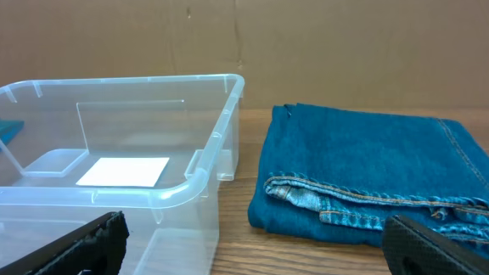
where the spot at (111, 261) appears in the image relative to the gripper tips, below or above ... below
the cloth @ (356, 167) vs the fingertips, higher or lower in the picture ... higher
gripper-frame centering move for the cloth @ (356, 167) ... 12.6 cm right, then 11.5 cm down
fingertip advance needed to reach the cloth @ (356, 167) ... 21.7 cm
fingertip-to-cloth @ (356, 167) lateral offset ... 12.6 cm right
